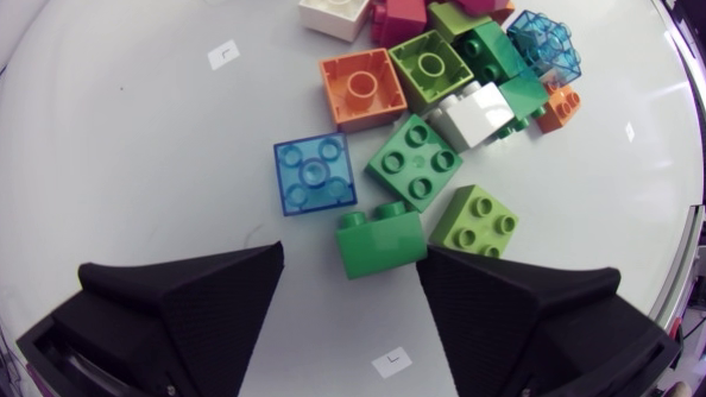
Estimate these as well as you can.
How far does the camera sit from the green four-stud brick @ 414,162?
Around 0.112 metres.
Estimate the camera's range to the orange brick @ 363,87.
Roughly 0.116 metres from the viewpoint.
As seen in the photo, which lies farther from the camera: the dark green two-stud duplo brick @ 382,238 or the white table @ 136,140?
My answer is the white table.
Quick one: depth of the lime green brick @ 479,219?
That's 0.113 metres.
